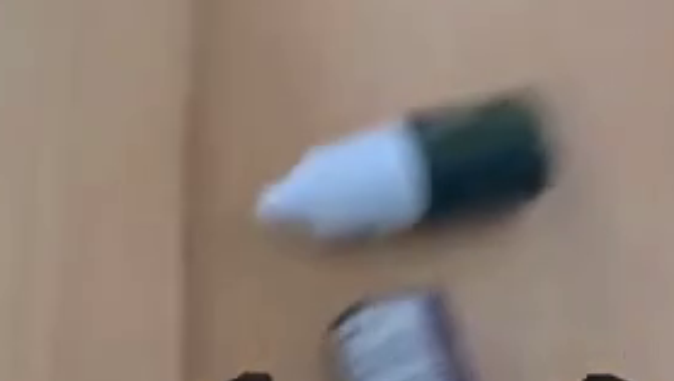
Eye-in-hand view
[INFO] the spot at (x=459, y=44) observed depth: 162 millimeters
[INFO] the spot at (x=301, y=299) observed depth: 134 millimeters
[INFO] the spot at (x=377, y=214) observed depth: 130 millimeters
